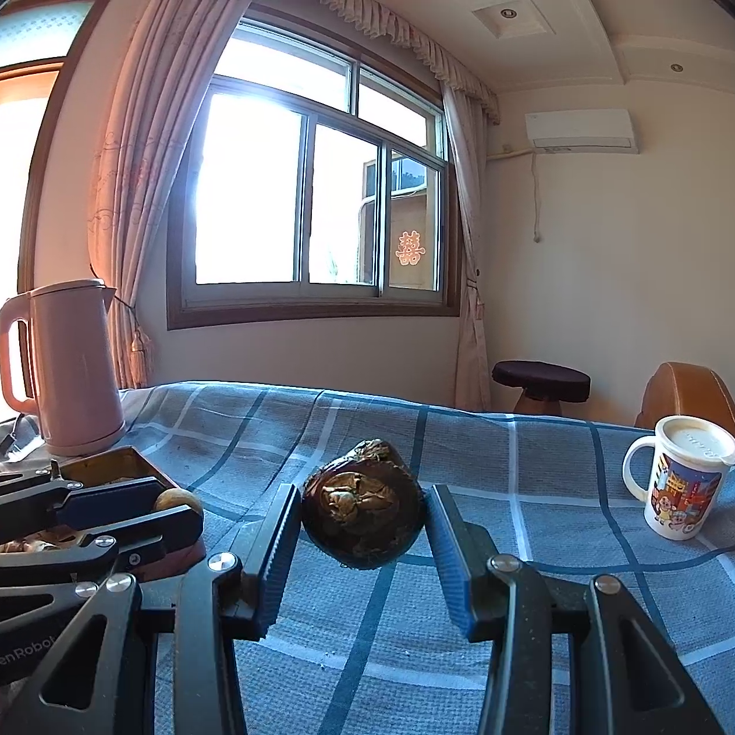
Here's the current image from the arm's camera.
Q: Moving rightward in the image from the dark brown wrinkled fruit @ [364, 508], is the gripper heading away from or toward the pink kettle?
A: Away from
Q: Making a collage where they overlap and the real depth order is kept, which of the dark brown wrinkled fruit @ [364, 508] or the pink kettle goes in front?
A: The dark brown wrinkled fruit
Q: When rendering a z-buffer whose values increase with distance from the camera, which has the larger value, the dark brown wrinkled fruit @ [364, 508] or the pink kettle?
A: The pink kettle
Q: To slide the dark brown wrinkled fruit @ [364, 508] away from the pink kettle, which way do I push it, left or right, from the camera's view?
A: Right
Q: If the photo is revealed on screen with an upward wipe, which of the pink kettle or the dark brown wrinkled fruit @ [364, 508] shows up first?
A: The dark brown wrinkled fruit
